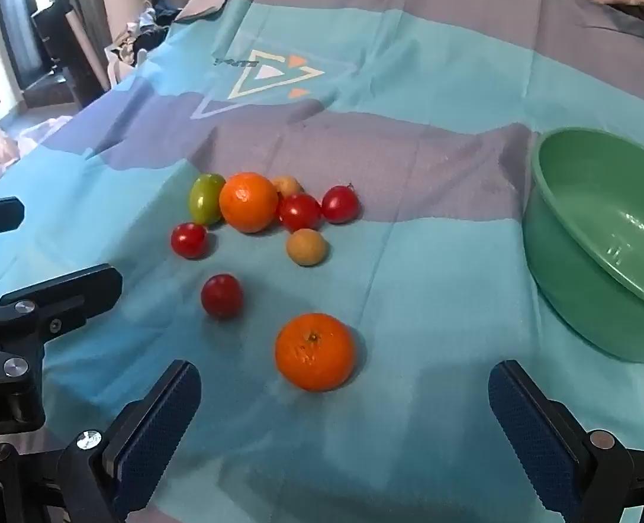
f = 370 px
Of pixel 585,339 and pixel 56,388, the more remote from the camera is pixel 585,339.
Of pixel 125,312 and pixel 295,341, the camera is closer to pixel 295,341.
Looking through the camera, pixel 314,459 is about 15.3 centimeters away.
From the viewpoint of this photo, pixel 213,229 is 28.1 centimeters away.
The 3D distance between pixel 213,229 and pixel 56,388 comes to 17.0 centimeters.
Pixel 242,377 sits 19.4 centimeters from the camera.
